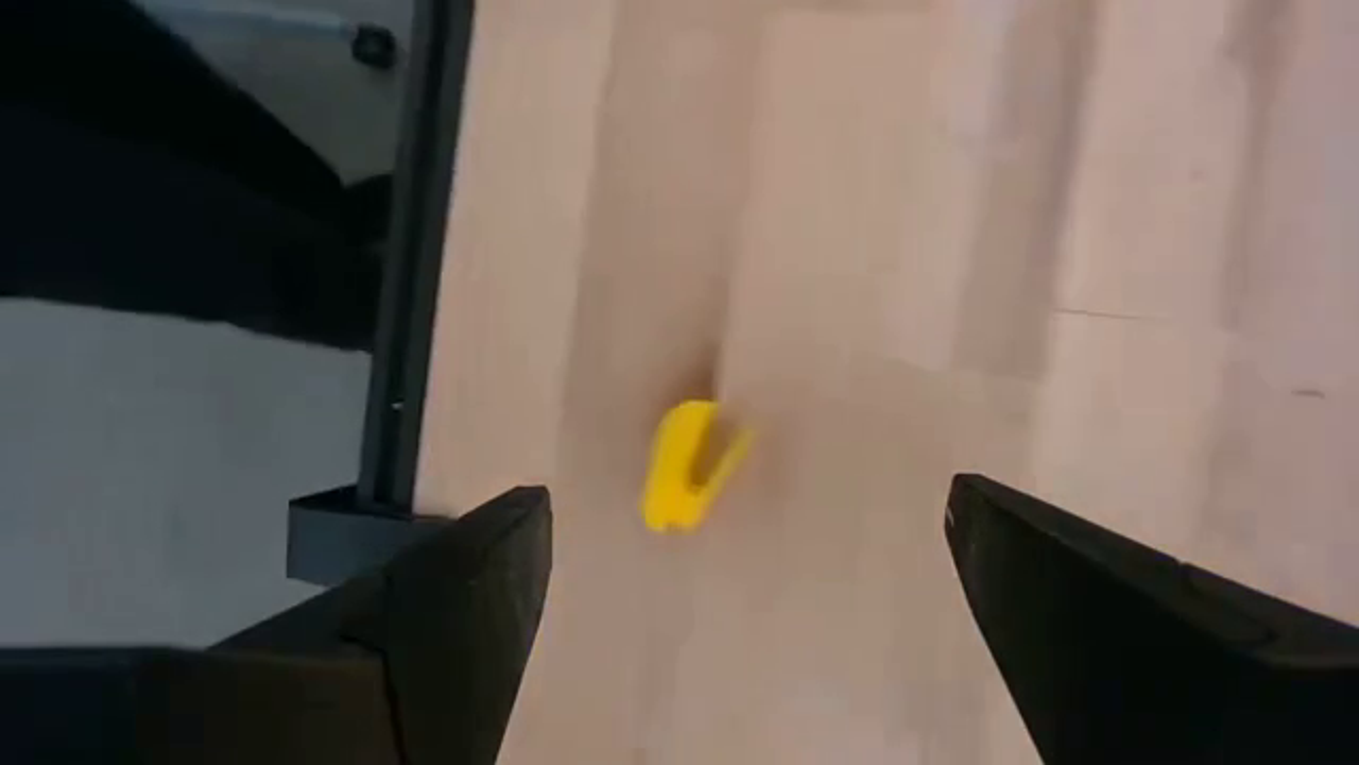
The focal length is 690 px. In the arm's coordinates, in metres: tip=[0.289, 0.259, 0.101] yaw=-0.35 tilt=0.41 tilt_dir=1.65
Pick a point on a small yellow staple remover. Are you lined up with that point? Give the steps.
Small yellow staple remover: at (689, 462)
Spot straight below the gripper: (774, 451)
Error right in the image ≈ -0.024 m
Error up in the image ≈ -0.002 m
Image right, in the arm's axes = (cos(yaw), sin(yaw)) = (cos(-0.35), sin(-0.35)) = (0.939, -0.343)
Image up, in the arm's axes = (-sin(yaw), cos(yaw)) = (0.343, 0.939)
Move = error right × image right + error up × image up = -0.024 × (0.939, -0.343) + (-0.002) × (0.343, 0.939) = (-0.023, 0.006) m
Target = tip + move = (0.289, 0.259) + (-0.023, 0.006) = (0.266, 0.265) m
Length of the move = √((-0.023)² + 0.006²) = 0.024 m
Lined up (within 0.02 m)? 0.024 ≥ 0.02, so no
